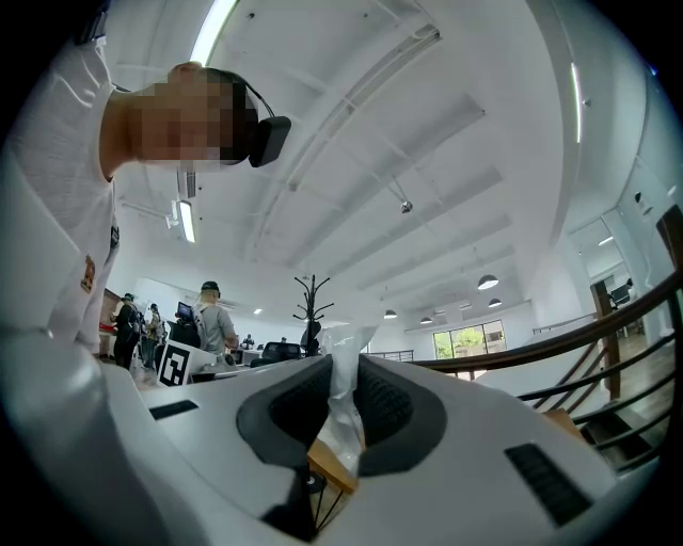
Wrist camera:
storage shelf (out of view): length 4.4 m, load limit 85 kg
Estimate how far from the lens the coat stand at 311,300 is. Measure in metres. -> 1.55 meters.
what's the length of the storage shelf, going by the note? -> the note gives the storage shelf's length as 4.4 m.
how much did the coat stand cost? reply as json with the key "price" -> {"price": "can't tell from the photo"}
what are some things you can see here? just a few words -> people, coat stand, railing, pendant lamps, gripper
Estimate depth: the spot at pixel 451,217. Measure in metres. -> 3.68 meters.
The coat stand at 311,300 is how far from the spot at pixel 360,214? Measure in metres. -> 3.01 meters.
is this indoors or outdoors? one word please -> indoors
